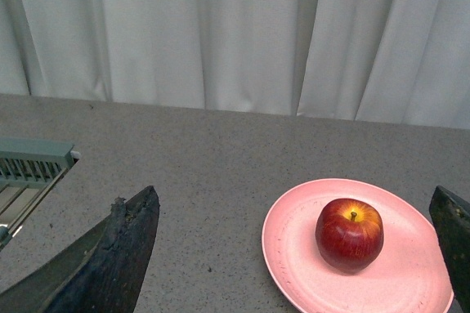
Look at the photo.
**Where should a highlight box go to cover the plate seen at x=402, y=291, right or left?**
right

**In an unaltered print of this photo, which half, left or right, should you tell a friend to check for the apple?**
right

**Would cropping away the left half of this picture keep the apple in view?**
yes

